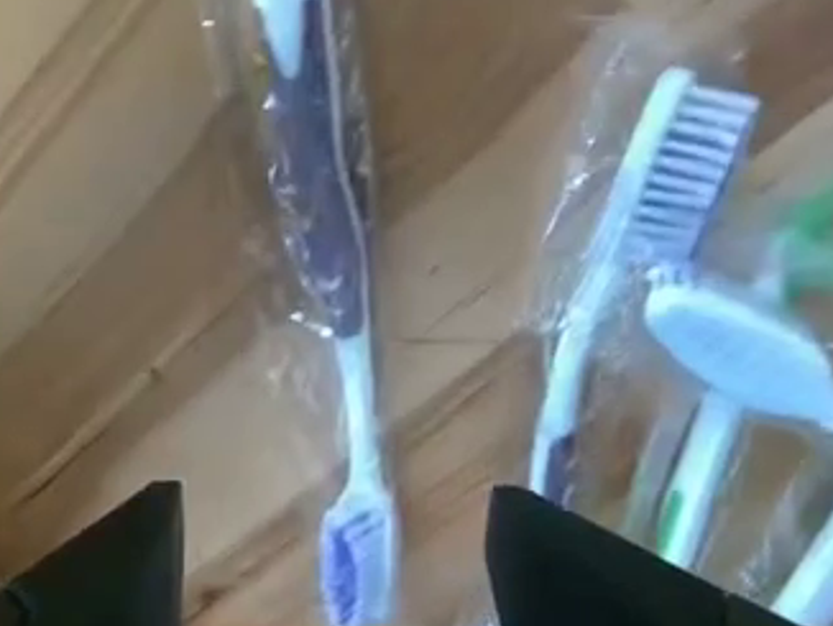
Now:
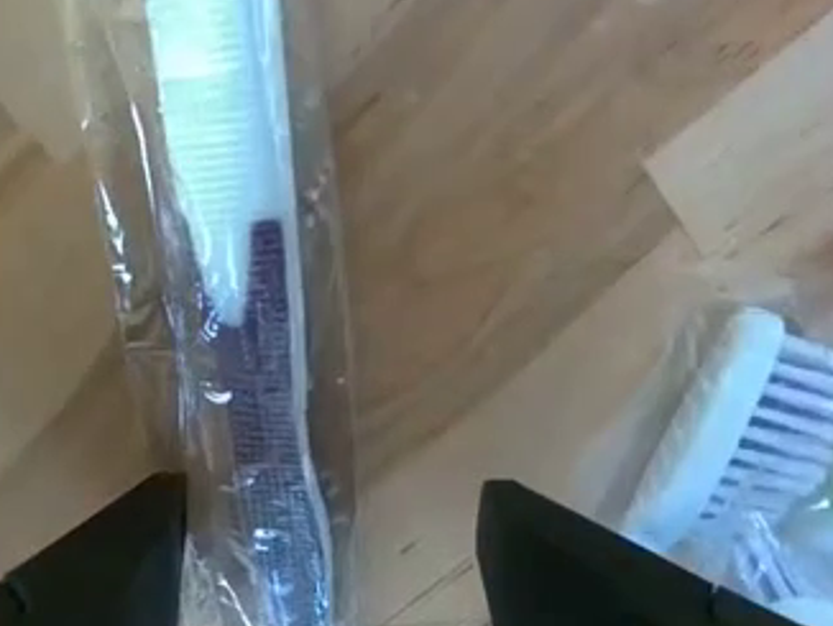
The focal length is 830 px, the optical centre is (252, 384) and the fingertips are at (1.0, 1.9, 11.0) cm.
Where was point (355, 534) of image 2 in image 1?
[394, 258]
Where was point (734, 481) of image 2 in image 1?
[652, 201]
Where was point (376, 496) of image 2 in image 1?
[406, 228]
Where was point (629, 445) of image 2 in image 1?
[578, 181]
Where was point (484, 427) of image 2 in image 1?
[476, 174]
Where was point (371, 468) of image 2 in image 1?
[400, 205]
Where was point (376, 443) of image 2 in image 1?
[401, 185]
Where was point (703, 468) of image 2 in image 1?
[627, 191]
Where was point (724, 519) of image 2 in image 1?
[647, 240]
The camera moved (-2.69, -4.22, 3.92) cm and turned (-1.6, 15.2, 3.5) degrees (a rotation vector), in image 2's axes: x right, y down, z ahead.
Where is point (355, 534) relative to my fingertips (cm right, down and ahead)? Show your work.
In image 1: (394, 258)
Lens distortion: small
Corrected for the turn = (394, 258) rotated by (1.6, -15.2, -3.5) degrees = (164, 234)
Shift in y = 234 - 534 = -300 px
Pixels from centre = 234 - 384 = -150 px
Depth = (focal length * move down - pixels from centre * move ahead) / shift = (830 * (-4.22) - (-150) * 3.92) / (-300) = (-3502.6 - (-588)) / (-300) = -2914.6 / (-300) = 9.7 cm
Right of the camera = (x - centre x) * depth / focal length = (355 - 252) * 9.7 / 830 = 1.2 cm
Down from the camera = (y - centre y) * depth / focal length = (534 - 384) * 9.7 / 830 = 1.8 cm
Offset = (right, down, depth) - fingertips = (1.2, 1.8, 9.7) - (1.0, 1.9, 11.0) = (0.2, -0.1, -1.3) cm
Between the fingers? yes
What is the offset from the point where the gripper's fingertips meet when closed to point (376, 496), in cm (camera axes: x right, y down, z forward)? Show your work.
In image 1: (406, 228)
Lens distortion: small
Corrected for the turn = (406, 228) rotated by (1.6, -15.2, -3.5) degrees = (174, 203)
Shift in y = 203 - 496 = -293 px
Pixels from centre = 203 - 384 = -181 px
Depth = (focal length * move down - pixels from centre * move ahead) / shift = (830 * (-4.22) - (-181) * 3.92) / (-293) = (-3502.6 - (-709.52)) / (-293) = -2793.08 / (-293) = 9.5 cm
Right of the camera = (x - centre x) * depth / focal length = (376 - 252) * 9.5 / 830 = 1.4 cm
Down from the camera = (y - centre y) * depth / focal length = (496 - 384) * 9.5 / 830 = 1.3 cm
Offset = (right, down, depth) - fingertips = (1.4, 1.3, 9.5) - (1.0, 1.9, 11.0) = (0.4, -0.6, -1.5) cm
Between the fingers? maybe
